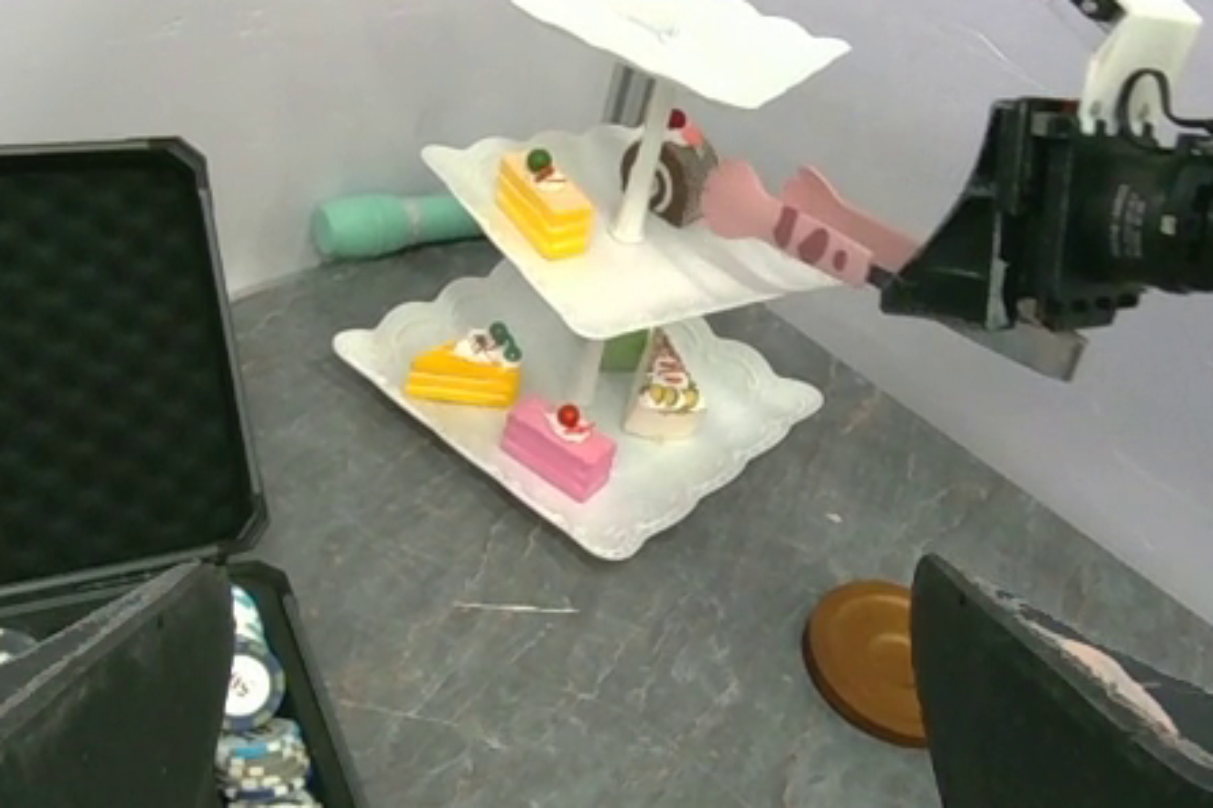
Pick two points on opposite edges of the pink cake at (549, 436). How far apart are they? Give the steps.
Physical size ≈ 7.1 cm
Edge pixels: (511, 409), (607, 476)
Size in the image = √((607 - 511)² + (476 - 409)²) = 117 px
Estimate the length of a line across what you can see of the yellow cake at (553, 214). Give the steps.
Physical size ≈ 7.1 cm
Edge pixels: (505, 157), (584, 250)
Size in the image = √((584 - 505)² + (250 - 157)²) = 122 px
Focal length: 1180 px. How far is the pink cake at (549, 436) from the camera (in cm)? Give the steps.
Distance from the camera = focal length · physical size / size in the image = 1180 · 7.1 / 117 = 71.6 cm
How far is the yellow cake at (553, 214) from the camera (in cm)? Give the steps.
Distance from the camera = focal length · physical size / size in the image = 1180 · 7.1 / 122 = 68.7 cm
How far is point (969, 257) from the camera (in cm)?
53.7
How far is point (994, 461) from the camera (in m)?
0.893
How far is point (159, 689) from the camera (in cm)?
12.0
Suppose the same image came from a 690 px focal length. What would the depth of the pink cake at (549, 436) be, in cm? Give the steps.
Distance from the camera = focal length · physical size / size in the image = 690 · 7.1 / 117 = 41.9 cm
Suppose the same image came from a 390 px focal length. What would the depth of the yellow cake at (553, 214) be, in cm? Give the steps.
Distance from the camera = focal length · physical size / size in the image = 390 · 7.1 / 122 = 22.7 cm
